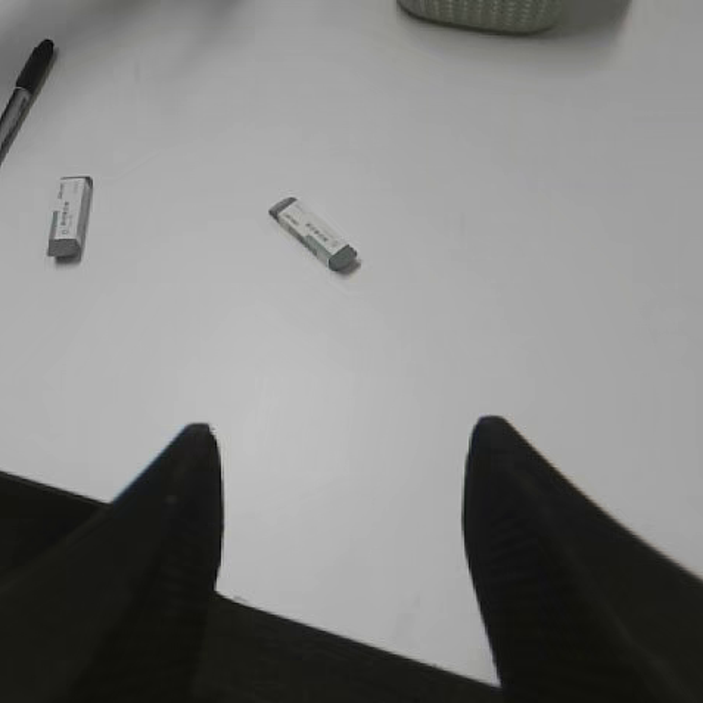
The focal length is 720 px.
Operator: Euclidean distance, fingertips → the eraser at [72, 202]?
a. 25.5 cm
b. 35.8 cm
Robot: b.
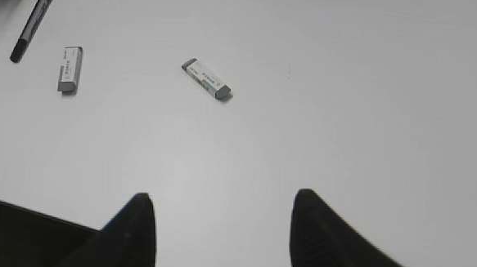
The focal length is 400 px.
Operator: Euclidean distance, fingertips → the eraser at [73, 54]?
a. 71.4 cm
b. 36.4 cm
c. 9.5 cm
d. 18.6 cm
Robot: b.
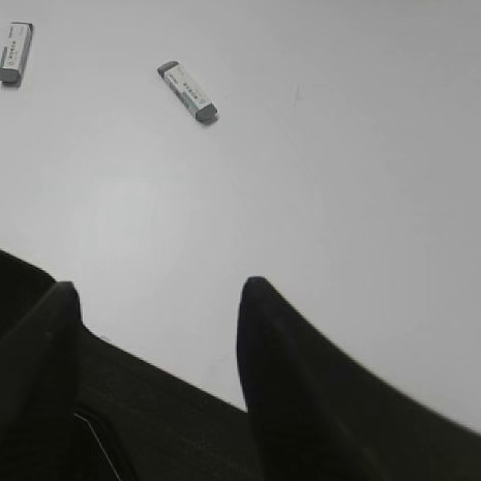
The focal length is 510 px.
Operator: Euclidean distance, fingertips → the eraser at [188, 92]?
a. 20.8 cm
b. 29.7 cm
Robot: b.
